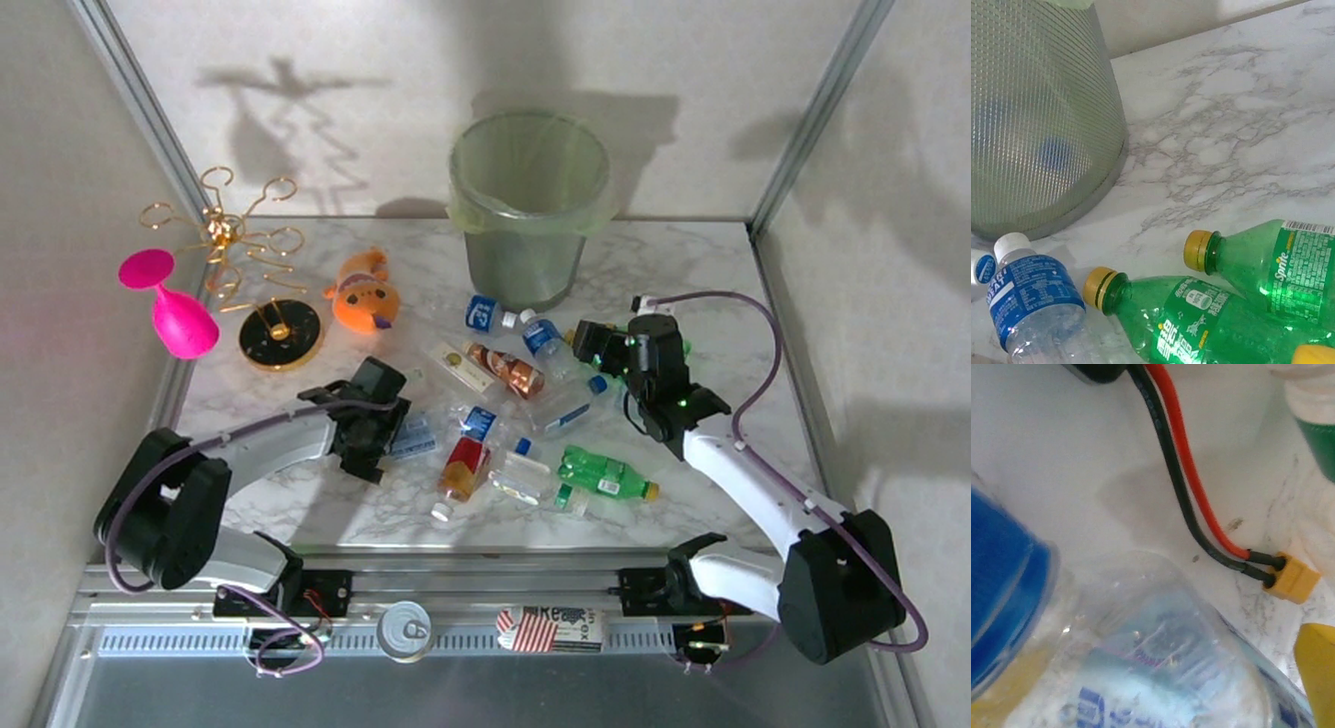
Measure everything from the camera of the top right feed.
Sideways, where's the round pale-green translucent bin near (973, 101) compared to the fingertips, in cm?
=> Left 8.4 cm.
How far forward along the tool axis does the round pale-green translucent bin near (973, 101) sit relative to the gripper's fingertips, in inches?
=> About 6.1 in.
